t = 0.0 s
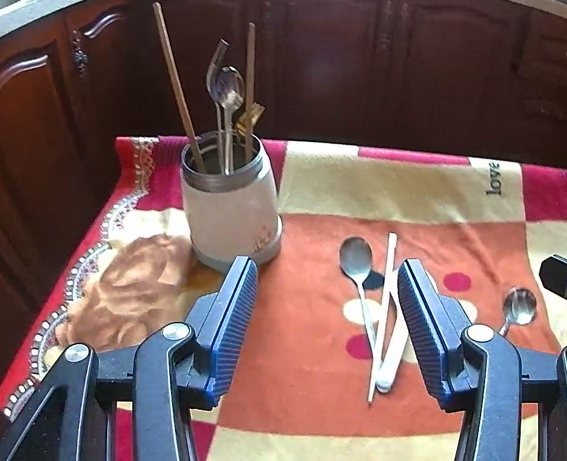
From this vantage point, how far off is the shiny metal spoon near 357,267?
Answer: Approx. 37.9 cm.
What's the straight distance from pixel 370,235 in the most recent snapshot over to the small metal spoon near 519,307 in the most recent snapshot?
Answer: Approx. 20.0 cm.
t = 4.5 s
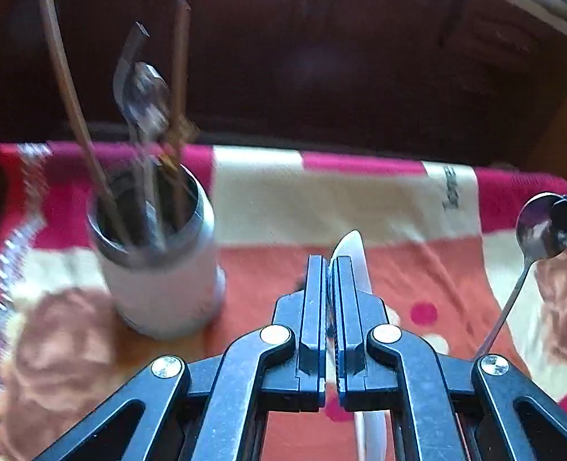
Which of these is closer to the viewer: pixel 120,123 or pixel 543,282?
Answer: Pixel 543,282.
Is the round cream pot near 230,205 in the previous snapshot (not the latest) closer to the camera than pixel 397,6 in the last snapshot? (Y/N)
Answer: Y.
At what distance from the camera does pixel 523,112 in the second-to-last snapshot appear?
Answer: Approx. 90.5 cm.
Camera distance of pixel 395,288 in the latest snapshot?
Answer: Approx. 35.8 cm.
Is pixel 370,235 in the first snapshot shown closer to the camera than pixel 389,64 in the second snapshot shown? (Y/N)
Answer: Y.
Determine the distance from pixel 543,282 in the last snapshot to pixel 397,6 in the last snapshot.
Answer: Approx. 79.8 cm.
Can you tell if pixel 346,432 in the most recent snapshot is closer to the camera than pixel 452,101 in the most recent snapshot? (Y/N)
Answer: Y.
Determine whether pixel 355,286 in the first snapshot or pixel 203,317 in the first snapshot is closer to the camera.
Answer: Pixel 203,317 in the first snapshot.
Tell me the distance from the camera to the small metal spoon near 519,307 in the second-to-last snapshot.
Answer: Approx. 31.7 cm.
